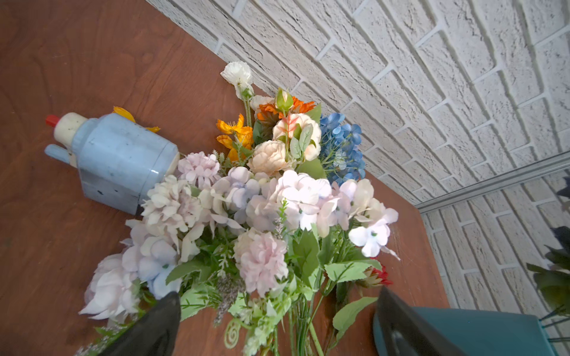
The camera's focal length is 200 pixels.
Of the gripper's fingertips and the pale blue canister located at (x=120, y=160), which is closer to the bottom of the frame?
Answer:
the gripper's fingertips
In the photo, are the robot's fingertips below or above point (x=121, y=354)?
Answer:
above
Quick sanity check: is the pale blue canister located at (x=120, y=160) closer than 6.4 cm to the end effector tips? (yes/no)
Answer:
no
